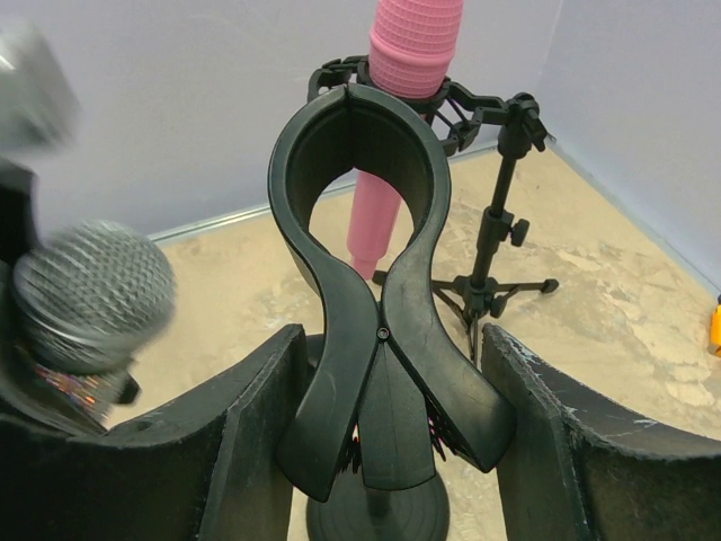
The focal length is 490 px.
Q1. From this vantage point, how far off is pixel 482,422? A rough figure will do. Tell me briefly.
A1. Relative to the camera, pixel 482,422 sits at a depth of 10 centimetres.

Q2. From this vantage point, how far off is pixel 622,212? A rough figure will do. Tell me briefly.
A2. Relative to the camera, pixel 622,212 sits at a depth of 60 centimetres.

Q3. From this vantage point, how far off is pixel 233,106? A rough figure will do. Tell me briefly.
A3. Relative to the camera, pixel 233,106 sits at a depth of 57 centimetres.

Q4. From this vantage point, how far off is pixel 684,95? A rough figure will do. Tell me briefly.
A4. Relative to the camera, pixel 684,95 sits at a depth of 51 centimetres.

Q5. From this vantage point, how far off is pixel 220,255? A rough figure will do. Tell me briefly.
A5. Relative to the camera, pixel 220,255 sits at a depth of 56 centimetres.

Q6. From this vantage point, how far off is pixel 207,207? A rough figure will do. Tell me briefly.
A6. Relative to the camera, pixel 207,207 sits at a depth of 64 centimetres.

